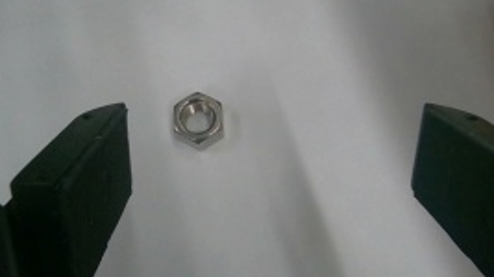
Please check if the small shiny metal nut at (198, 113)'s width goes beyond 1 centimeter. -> yes
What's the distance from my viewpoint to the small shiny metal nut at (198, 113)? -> 0.179 meters
